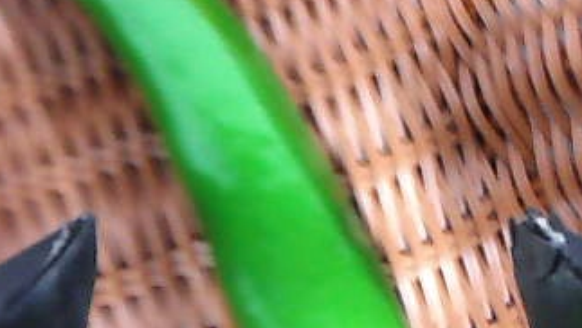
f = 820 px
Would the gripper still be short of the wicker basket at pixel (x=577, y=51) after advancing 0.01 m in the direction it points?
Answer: yes
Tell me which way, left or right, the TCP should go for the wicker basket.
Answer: For the wicker basket, it's right.
